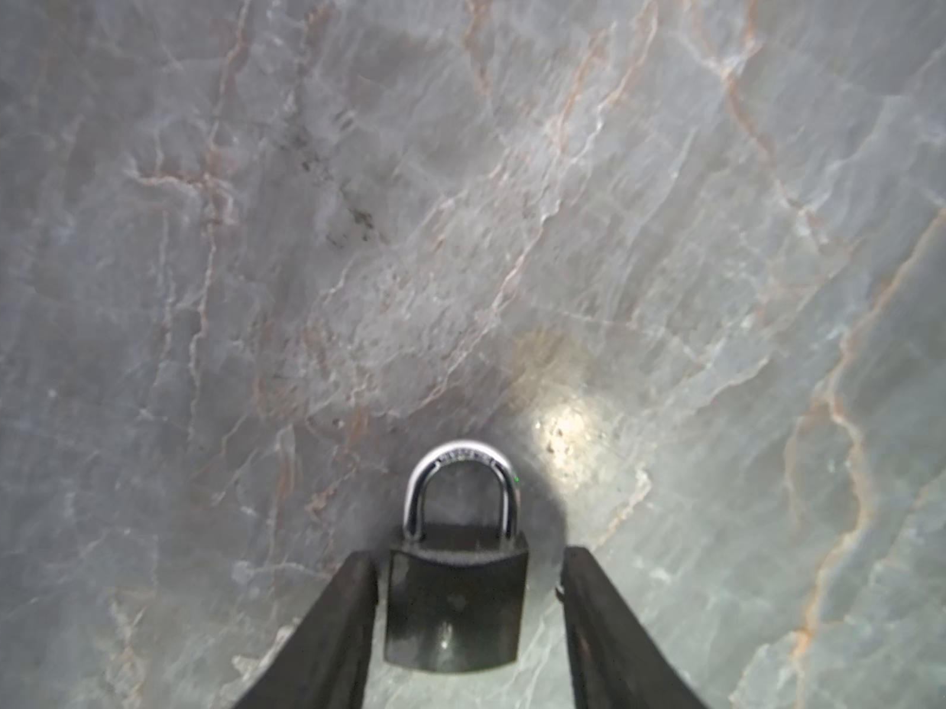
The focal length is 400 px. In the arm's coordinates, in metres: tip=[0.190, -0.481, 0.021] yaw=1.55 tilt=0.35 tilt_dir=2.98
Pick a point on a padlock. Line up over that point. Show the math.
Padlock: pixel (453, 607)
Going straight down, the gripper lands at: (459, 579)
Gap right in the image ~ -0.002 m
Gap up in the image ~ -0.002 m
Image right, in the arm's axes = (cos(yaw), sin(yaw)) = (cos(1.55), sin(1.55)) = (0.021, 1.000)
Image up, in the arm's axes = (-sin(yaw), cos(yaw)) = (-1.000, 0.021)
Move = gap right * image right + gap up * image up = -0.002 * (0.021, 1.000) + (-0.002) * (-1.000, 0.021) = (0.002, -0.002) m
Goal = tip + move = (0.190, -0.481) + (0.002, -0.002) = (0.192, -0.483) m
Length of the move = sqrt(0.002**2 + (-0.002)**2) = 0.003 m
Lined up already (within 0.02 m)? 0.003 < 0.02, so yes
